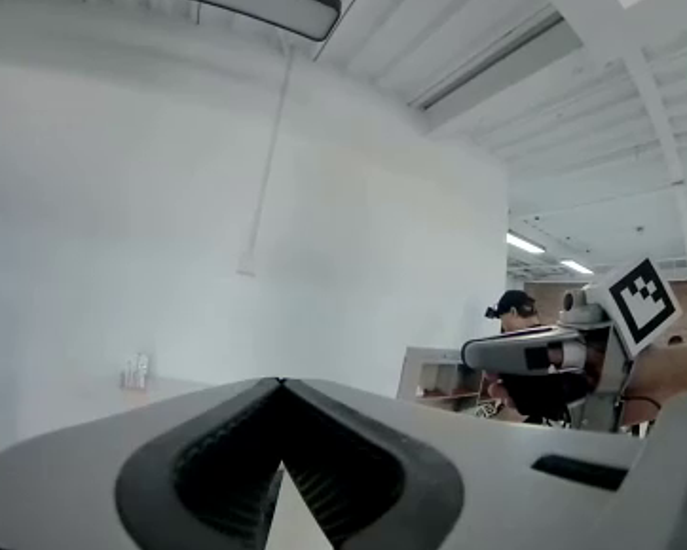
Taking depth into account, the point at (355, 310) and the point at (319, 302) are 0.22 m apart.
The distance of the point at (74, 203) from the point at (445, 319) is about 2.14 m.
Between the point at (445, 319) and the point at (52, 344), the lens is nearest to the point at (52, 344).
